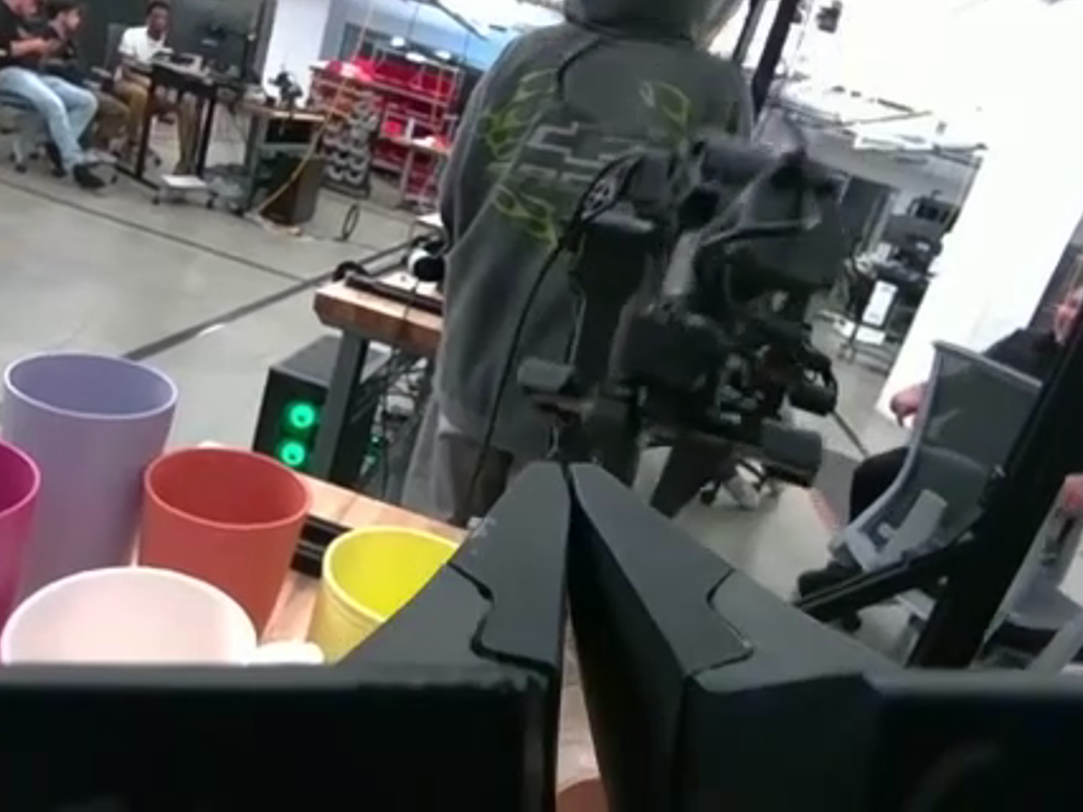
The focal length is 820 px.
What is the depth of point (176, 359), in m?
3.387
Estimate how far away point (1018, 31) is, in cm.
427.9
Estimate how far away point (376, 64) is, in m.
5.272
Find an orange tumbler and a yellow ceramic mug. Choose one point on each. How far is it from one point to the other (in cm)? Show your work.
Orange tumbler: at (224, 496), depth ≈ 42.3 cm
Yellow ceramic mug: at (381, 559), depth ≈ 42.6 cm
Difference across the image ≈ 8.7 cm
Depth difference = 42.6 - 42.3 = 0.3 cm
Straight-line distance = √(difference across the image² + depth difference²) = √(8.7² + 0.3²) = 8.7 cm
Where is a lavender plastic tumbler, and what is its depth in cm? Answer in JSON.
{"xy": [87, 458], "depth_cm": 37.2}
